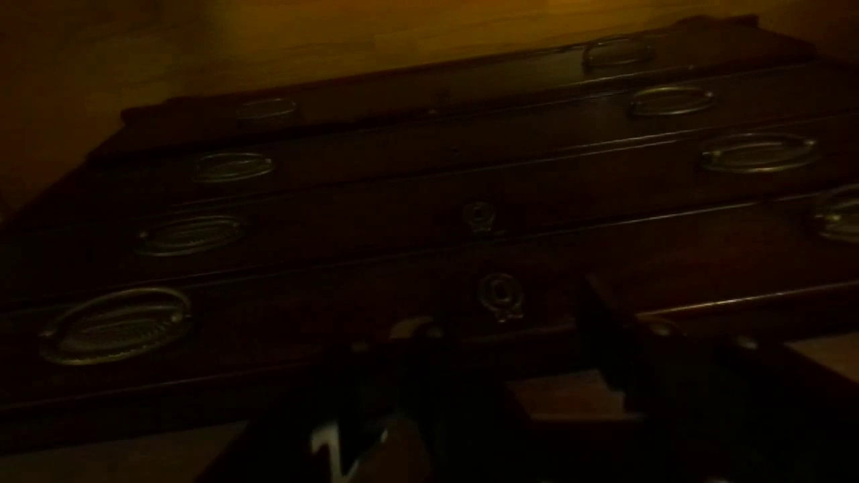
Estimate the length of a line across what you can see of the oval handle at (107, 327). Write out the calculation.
Actual size: about 9.9 cm
Edge pixels: (40, 342), (190, 310)
Size in pixels = sqrt((190 - 40)^2 + (342 - 310)^2) = 153 px
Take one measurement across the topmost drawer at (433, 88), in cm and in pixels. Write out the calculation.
Actual size: about 98.4 cm
Edge pixels: (109, 138), (781, 35)
Size in pixels = sqrt((781 - 109)^2 + (138 - 35)^2) = 680 px
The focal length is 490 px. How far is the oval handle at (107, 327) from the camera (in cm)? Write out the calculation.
Depth = focal length * actual size / size in pixels = 490 * 9.9 / 153 = 31.7 cm
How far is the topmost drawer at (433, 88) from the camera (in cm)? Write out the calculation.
Depth = focal length * actual size / size in pixels = 490 * 98.4 / 680 = 70.9 cm
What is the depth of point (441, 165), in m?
0.50
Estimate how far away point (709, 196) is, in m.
0.38
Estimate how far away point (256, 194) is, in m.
0.50
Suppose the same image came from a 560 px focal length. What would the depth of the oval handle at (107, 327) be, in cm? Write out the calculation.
Depth = focal length * actual size / size in pixels = 560 * 9.9 / 153 = 36.2 cm
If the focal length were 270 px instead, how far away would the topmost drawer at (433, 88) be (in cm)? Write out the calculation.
Depth = focal length * actual size / size in pixels = 270 * 98.4 / 680 = 39.1 cm
